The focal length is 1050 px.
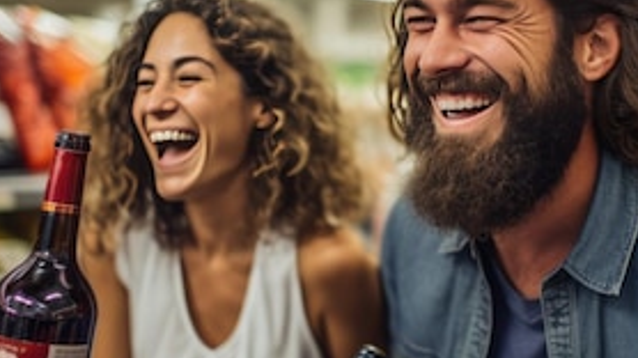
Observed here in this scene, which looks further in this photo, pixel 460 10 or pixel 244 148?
pixel 244 148

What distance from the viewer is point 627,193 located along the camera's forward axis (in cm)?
160

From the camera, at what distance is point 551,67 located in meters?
1.51

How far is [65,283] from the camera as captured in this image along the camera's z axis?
4.78ft

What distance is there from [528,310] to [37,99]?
6.47ft

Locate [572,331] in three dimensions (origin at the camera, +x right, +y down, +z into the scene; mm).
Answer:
(387, 233, 1578)

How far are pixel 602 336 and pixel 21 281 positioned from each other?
85 centimetres

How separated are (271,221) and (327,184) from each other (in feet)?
0.41

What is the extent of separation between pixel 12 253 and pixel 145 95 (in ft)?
5.24

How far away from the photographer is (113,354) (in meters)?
2.05

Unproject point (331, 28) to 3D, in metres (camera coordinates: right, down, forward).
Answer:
(0.14, -1.63, 11.46)

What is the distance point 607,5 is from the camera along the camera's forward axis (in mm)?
1562

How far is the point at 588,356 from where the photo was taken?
1567 millimetres

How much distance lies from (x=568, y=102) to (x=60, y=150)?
0.72 m

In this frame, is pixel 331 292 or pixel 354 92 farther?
pixel 354 92

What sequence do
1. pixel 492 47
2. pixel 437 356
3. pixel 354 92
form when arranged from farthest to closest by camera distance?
pixel 354 92 → pixel 437 356 → pixel 492 47

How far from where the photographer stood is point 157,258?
1991mm

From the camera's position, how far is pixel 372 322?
6.47 ft

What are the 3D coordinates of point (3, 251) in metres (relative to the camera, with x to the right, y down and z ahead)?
(-0.93, 0.22, 3.15)

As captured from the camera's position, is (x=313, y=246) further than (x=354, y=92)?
No

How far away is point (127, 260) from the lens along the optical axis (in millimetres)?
2022

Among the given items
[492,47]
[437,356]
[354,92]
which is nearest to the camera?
[492,47]

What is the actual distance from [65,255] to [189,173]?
33 centimetres
